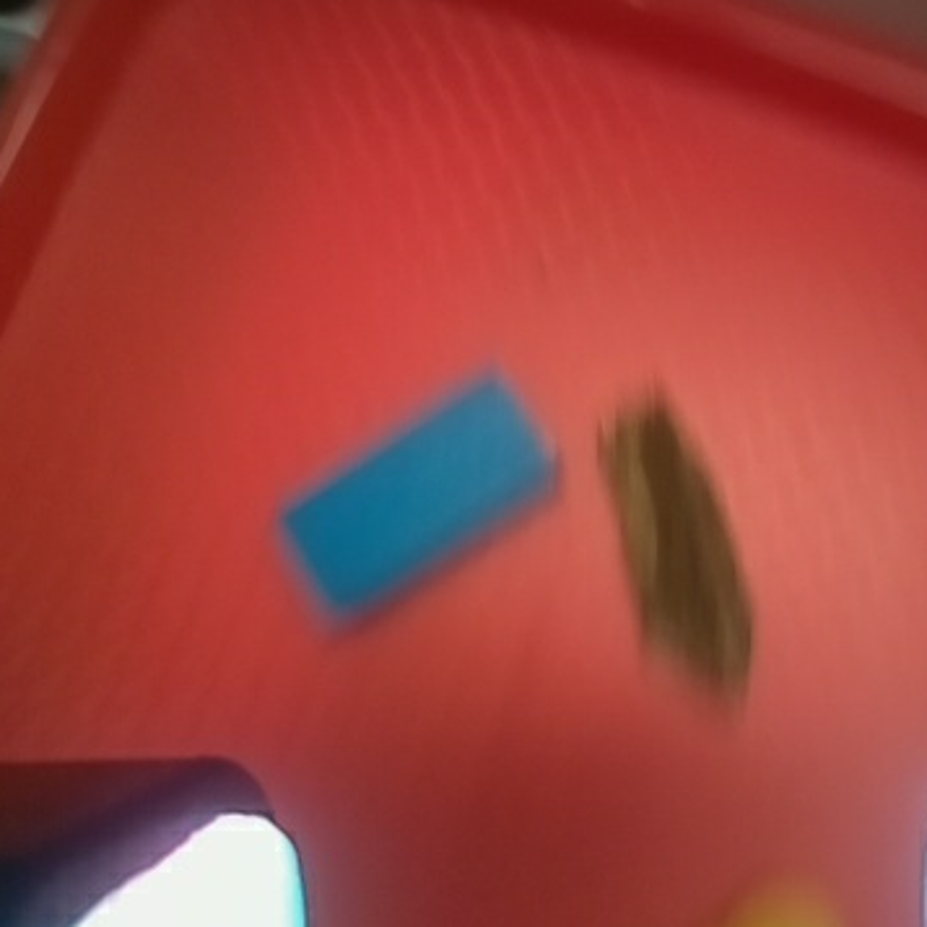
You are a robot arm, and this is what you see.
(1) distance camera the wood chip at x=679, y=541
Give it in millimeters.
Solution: 195
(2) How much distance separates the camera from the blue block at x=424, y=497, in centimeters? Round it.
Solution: 19
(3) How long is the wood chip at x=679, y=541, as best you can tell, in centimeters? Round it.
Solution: 7
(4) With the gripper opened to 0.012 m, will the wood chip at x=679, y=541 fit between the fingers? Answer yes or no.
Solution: no
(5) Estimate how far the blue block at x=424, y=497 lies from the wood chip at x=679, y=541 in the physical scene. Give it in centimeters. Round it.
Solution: 6
